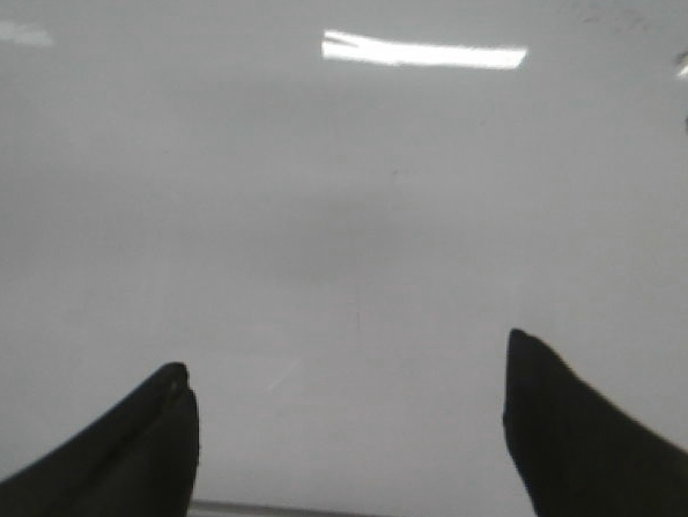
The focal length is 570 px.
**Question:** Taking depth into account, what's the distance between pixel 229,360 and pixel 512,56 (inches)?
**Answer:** 9.6 inches

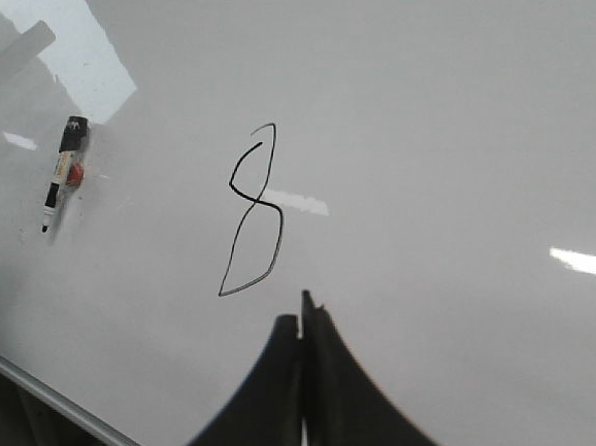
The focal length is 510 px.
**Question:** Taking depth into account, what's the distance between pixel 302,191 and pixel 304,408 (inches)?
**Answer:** 14.3 inches

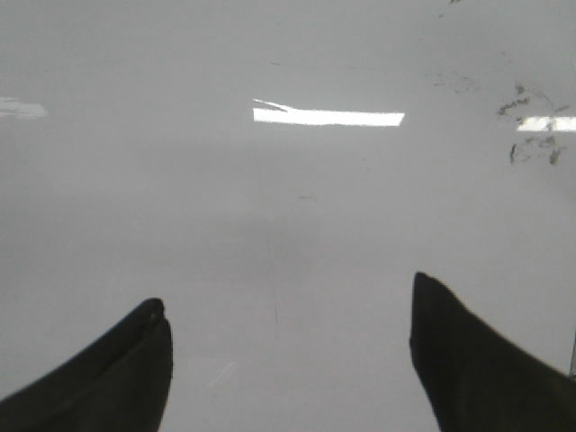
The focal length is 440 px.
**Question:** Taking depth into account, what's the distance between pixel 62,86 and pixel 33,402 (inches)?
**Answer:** 12.5 inches

